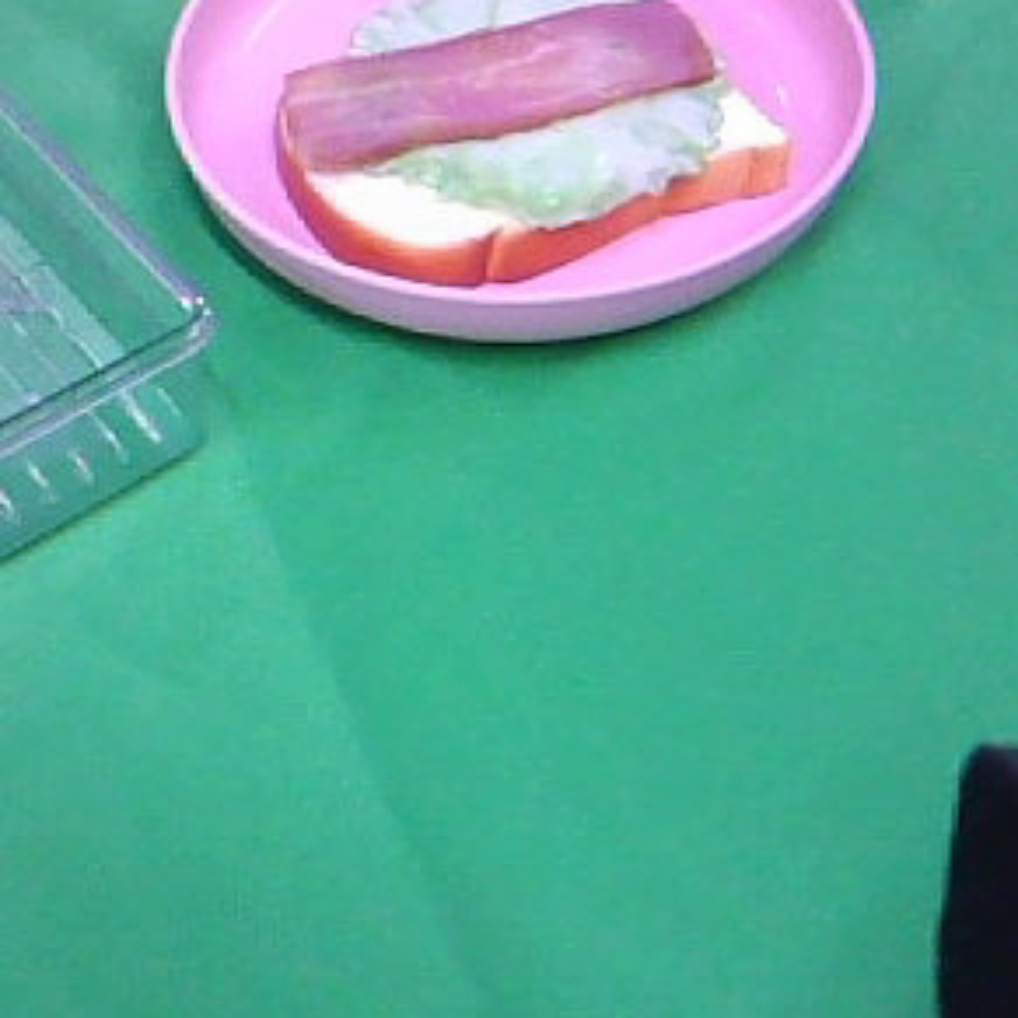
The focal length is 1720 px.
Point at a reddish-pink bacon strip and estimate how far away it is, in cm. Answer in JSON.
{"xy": [358, 113], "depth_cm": 50.8}
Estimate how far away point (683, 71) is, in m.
0.510
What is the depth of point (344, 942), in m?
0.374
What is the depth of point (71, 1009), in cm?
36.7
